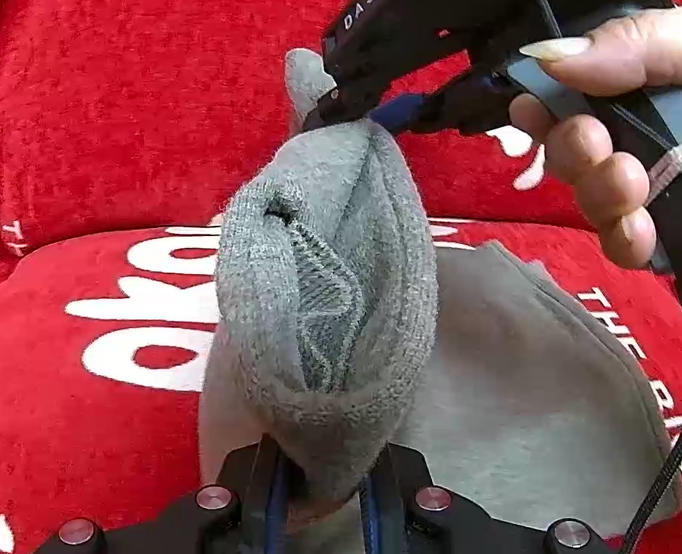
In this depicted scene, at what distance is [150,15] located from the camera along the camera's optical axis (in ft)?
1.03

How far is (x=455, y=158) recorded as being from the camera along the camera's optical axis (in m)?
0.41

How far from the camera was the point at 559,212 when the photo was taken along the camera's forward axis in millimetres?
480

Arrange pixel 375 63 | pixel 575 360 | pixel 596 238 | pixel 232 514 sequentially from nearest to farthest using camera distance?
pixel 232 514 → pixel 375 63 → pixel 575 360 → pixel 596 238

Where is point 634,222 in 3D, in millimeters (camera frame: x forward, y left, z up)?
(104, -80, 16)

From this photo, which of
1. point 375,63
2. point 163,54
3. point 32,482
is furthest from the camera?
point 163,54

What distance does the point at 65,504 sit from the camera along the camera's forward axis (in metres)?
0.18

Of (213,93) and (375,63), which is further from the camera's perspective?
(213,93)

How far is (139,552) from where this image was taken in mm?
62

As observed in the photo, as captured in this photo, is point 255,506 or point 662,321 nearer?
point 255,506

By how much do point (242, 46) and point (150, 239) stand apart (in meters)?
0.20

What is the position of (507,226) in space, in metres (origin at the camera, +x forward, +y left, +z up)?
(0.484, -0.189, 0.057)

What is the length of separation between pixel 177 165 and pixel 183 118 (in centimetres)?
4.4

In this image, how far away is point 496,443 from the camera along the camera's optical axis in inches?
8.47

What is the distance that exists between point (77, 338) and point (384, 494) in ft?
0.96

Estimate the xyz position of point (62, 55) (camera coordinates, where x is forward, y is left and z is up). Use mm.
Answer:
(314, 248, 204)

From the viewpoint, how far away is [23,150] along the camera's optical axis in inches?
13.58

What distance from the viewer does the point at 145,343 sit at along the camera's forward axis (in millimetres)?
292

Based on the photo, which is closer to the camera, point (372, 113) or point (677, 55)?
point (677, 55)

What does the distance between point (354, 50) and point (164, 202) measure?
303mm

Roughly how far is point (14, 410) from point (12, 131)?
0.28m

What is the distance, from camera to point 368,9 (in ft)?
0.44

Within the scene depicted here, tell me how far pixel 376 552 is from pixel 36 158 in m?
0.44
